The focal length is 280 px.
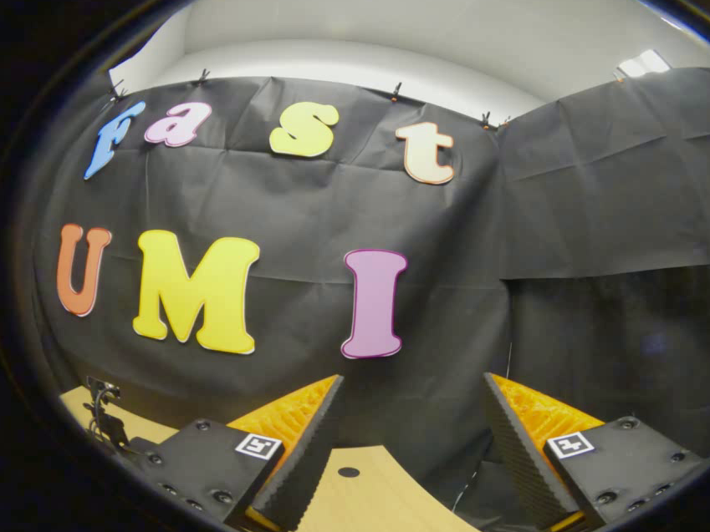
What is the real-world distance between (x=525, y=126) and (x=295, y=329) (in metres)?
1.202

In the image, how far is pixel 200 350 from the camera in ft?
2.100

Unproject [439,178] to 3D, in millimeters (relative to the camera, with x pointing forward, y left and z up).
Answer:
(886, -292, 363)

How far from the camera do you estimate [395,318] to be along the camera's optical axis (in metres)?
0.771

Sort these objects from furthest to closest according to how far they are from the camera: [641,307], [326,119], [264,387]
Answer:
[326,119], [264,387], [641,307]

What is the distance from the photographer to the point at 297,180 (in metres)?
0.800

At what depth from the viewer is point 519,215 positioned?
0.790m

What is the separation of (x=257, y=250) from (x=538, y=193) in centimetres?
90.9

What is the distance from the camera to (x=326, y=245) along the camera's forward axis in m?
0.774

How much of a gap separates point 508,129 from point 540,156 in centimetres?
31.5

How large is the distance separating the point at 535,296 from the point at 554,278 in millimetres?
140

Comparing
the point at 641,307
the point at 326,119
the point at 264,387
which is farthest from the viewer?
the point at 326,119

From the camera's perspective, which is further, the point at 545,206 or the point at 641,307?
the point at 545,206

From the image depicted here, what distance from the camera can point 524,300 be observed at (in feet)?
2.562

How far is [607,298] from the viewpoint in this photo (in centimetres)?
48.6

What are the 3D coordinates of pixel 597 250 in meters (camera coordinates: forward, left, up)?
(0.485, -0.619, 0.051)

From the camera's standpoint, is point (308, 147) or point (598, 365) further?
point (308, 147)

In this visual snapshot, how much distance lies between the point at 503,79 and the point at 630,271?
8.074 ft

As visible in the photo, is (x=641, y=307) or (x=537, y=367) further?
(x=537, y=367)

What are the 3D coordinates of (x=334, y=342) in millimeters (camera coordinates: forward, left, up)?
(729, 63, -240)

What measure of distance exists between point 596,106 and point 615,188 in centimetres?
38.5

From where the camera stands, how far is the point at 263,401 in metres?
0.657

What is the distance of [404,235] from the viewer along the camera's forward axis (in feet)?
2.656
